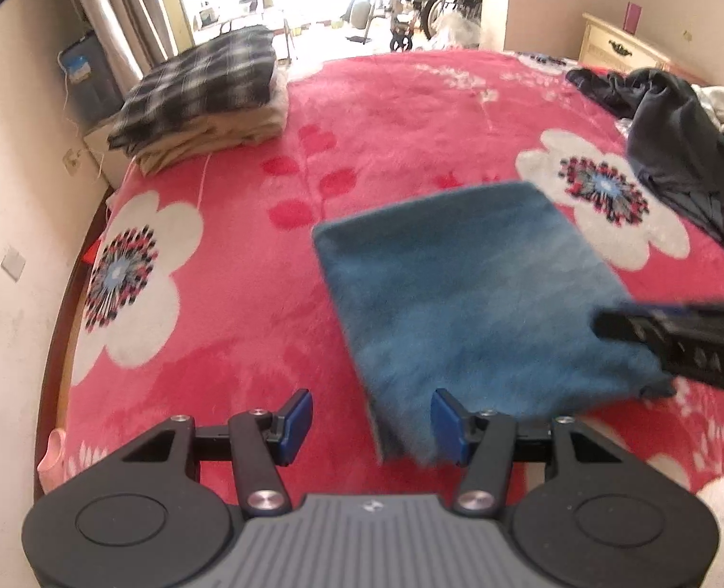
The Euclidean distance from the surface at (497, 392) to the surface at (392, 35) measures 2.293 m.
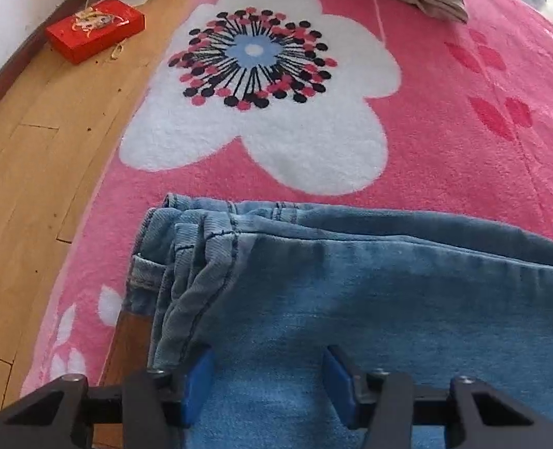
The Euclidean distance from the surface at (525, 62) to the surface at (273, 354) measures 0.512 m.
